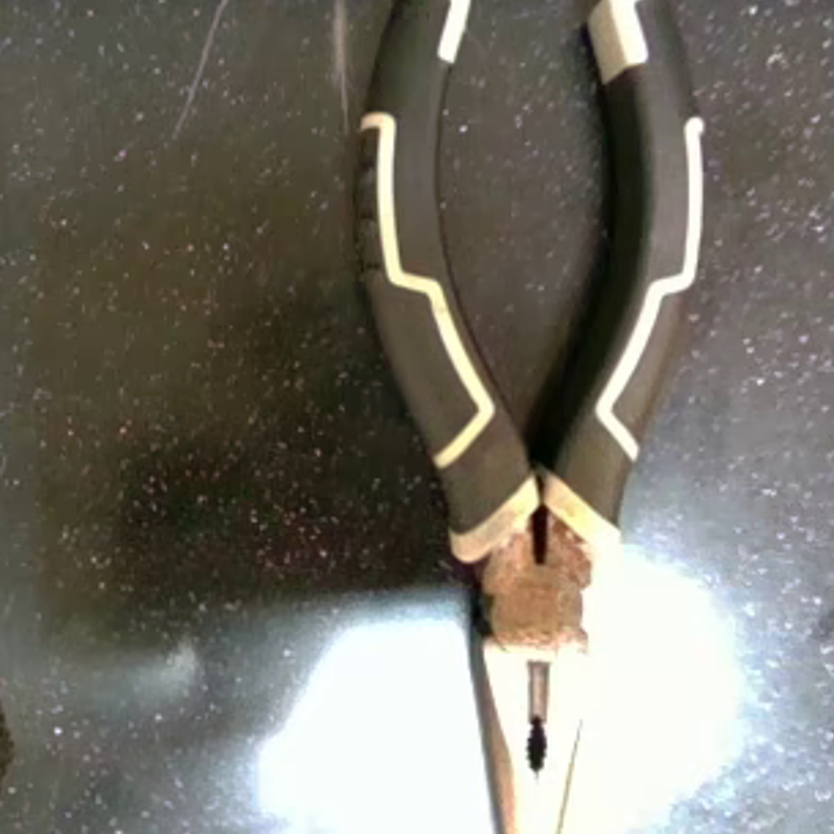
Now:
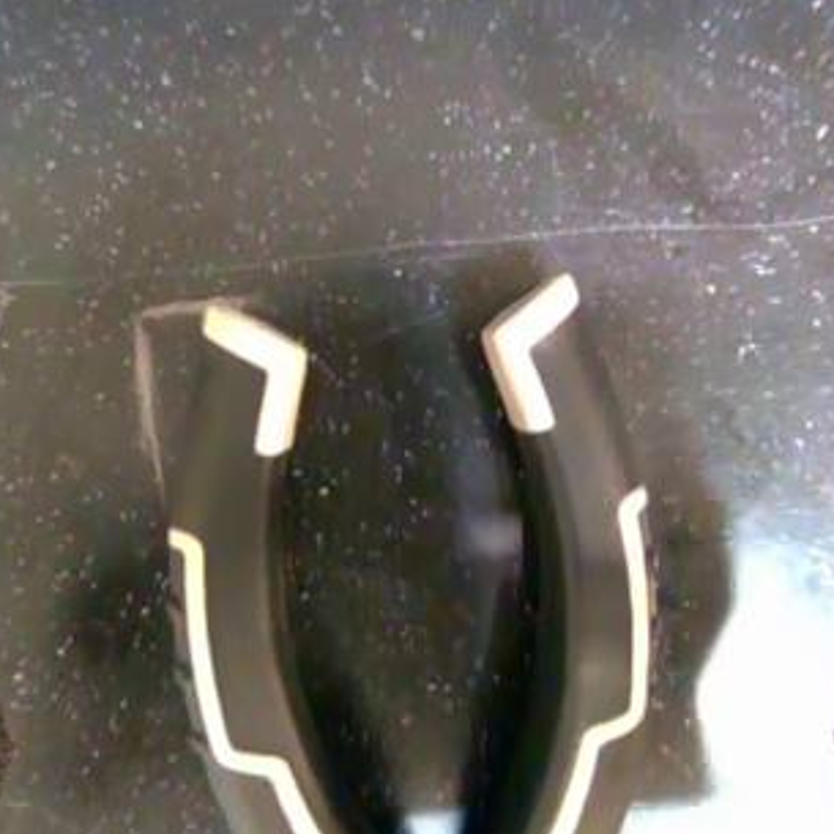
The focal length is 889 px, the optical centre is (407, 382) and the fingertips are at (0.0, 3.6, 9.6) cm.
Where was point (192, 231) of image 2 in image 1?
out of view
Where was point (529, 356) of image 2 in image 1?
[633, 8]
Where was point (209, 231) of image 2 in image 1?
out of view
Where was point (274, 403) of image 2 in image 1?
[453, 23]
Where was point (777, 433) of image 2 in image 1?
[792, 123]
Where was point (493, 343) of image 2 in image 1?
out of view
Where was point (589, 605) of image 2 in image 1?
[660, 189]
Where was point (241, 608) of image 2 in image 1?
[418, 170]
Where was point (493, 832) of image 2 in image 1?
[569, 390]
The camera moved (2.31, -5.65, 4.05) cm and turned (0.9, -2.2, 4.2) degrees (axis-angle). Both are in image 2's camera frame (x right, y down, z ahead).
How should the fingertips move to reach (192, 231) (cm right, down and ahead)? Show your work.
Match in image 1: out of view, so can't triangulate
Depth ~ 11.1 cm
Right of the camera = (x - centre x) * depth / focal length = (192 - 407) * 11.1 / 889 = -2.7 cm
Down from the camera = (y - centre y) * depth / focal length = (231 - 382) * 11.1 / 889 = -1.9 cm
Offset = (right, down, depth) - fingertips = (-2.7, -1.9, 11.1) - (0.0, 3.6, 9.6) = (-2.7, -5.5, 1.5) cm
Between the fingers? no
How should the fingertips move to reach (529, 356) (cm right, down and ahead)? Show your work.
Match in image 1: (633, 8)
Lens distortion: small
With the camera's turn undone = (633, 8) rotated by (-0.9, 2.2, -4.2) degrees = (640, 4)
Shift in y = 4 - 356 = -352 px
Pixels from centre = 4 - 382 = -378 px
Depth = (focal length * move down - pixels from centre * move ahead) / shift = (889 * (-5.65) - (-378) * 4.05) / (-352) = (-5022.85 - (-1530.9)) / (-352) = -3491.95 / (-352) = 9.9 cm
Right of the camera = (x - centre x) * depth / focal length = (529 - 407) * 9.9 / 889 = 1.4 cm
Down from the camera = (y - centre y) * depth / focal length = (356 - 382) * 9.9 / 889 = -0.3 cm
Offset = (right, down, depth) - fingertips = (1.4, -0.3, 9.9) - (0.0, 3.6, 9.6) = (1.4, -3.9, 0.3) cm
Between the fingers? no
